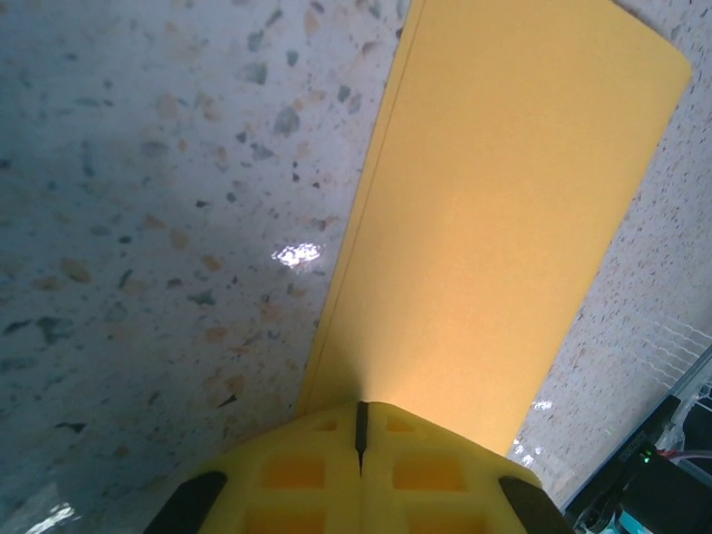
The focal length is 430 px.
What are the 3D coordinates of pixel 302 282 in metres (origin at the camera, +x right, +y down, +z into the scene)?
(-0.008, 0.002, 0.069)

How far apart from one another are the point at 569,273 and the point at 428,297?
0.214ft

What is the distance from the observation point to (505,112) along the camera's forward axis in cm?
8.1

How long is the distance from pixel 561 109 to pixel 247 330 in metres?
0.079

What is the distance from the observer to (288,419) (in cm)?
8.1

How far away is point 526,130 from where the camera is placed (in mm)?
87

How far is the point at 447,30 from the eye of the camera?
0.065 m

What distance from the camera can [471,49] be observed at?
0.226 ft

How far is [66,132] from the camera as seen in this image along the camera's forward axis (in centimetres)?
4.1

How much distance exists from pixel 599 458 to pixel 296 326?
36.8cm

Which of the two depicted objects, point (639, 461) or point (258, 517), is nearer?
point (258, 517)

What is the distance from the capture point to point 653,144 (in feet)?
0.426

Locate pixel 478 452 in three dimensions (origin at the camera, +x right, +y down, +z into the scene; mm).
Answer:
(20, 30, 69)

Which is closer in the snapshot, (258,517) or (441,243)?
(258,517)

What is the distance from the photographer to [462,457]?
2.65 inches

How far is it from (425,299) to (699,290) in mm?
295

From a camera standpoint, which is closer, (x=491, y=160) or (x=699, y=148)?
(x=491, y=160)

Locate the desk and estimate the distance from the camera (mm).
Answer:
(168, 221), 51 mm
